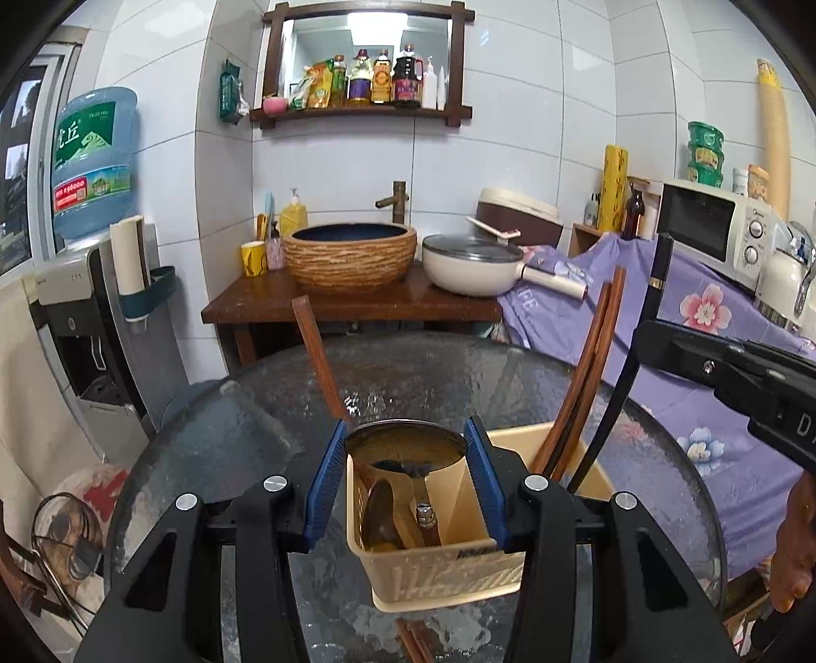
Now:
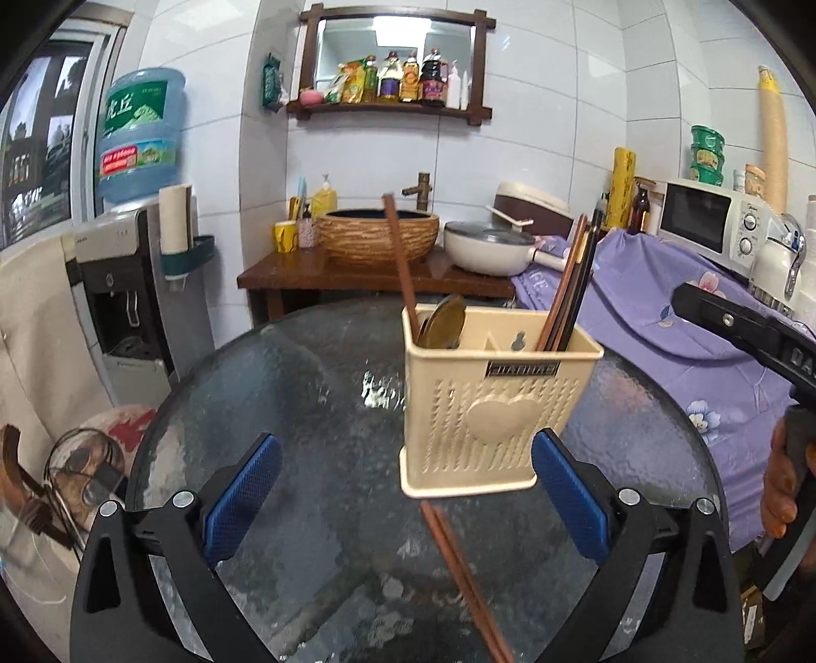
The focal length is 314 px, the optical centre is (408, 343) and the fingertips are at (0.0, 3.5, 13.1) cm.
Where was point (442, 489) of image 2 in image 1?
[418, 603]
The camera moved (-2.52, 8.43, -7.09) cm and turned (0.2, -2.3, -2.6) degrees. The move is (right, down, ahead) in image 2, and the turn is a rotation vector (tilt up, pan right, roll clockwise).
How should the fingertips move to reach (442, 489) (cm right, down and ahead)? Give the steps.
Same point in image 1: (418, 603)
Lens distortion: too large to triangulate
Depth ≈ 26.1 cm
Right of the camera ≈ 3.2 cm
Down from the camera ≈ 13.2 cm
Offset = (right, down, depth) - fingertips = (3.2, 13.2, 26.1) - (0.0, 3.5, 13.1) = (3.2, 9.7, 13.0) cm
Would the fingertips close on that exact spot? no
